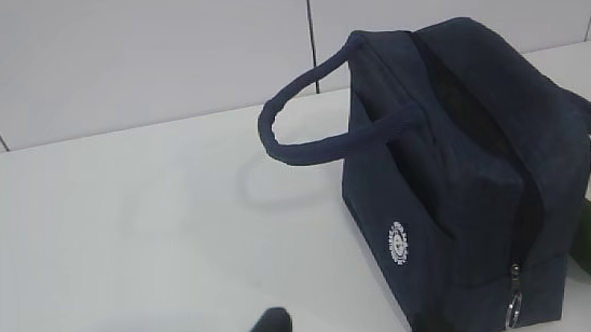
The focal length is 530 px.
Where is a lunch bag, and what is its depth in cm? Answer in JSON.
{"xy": [469, 180], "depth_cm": 33.1}
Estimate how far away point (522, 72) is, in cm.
38.5
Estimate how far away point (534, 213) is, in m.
0.345
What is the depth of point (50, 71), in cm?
60.6
